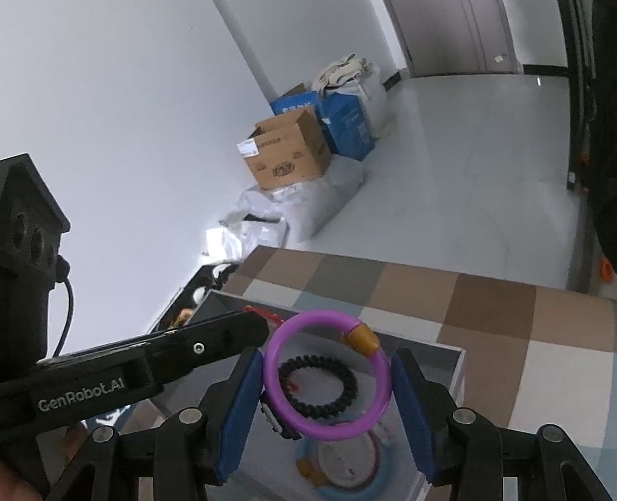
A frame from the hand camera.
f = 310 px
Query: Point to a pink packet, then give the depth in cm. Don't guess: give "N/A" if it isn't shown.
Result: N/A
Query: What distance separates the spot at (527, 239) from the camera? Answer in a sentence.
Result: Measured from the camera, the spot at (527, 239) is 66.8 centimeters away.
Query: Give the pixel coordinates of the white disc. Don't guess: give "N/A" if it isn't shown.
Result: (346, 464)
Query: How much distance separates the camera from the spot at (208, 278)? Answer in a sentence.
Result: In this image, the depth of the spot at (208, 278) is roughly 104.3 centimeters.
